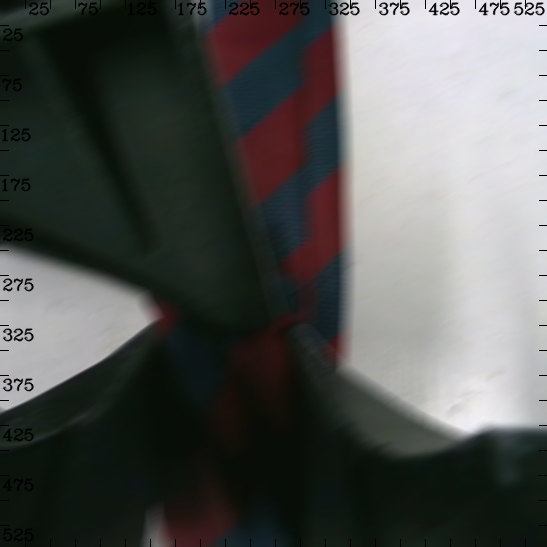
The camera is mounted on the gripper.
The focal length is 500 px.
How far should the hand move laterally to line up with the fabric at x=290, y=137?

right: 2.0 centimeters

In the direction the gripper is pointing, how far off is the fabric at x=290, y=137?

6.6 centimeters

